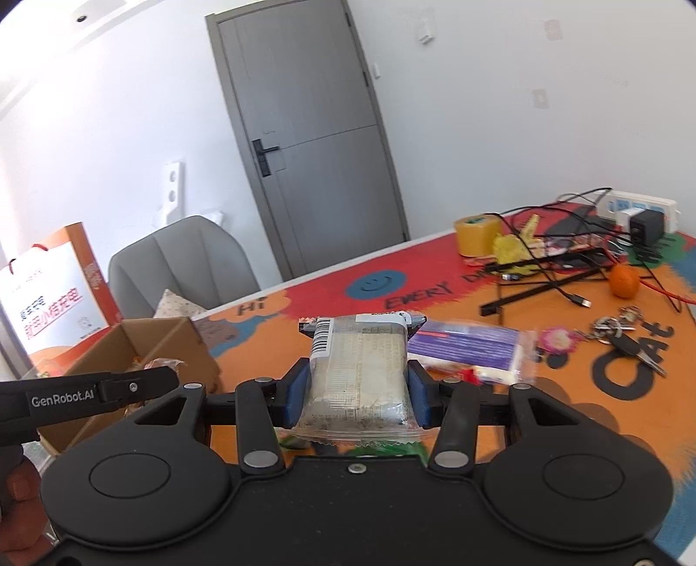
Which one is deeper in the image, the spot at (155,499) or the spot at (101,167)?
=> The spot at (101,167).
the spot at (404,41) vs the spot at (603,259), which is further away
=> The spot at (404,41).
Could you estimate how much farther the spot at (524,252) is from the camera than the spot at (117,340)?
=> 7.3 centimetres.
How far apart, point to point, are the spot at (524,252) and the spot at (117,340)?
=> 57.0 centimetres.
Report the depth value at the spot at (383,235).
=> 212.6 centimetres.
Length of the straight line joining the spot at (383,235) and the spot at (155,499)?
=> 213.2 centimetres.
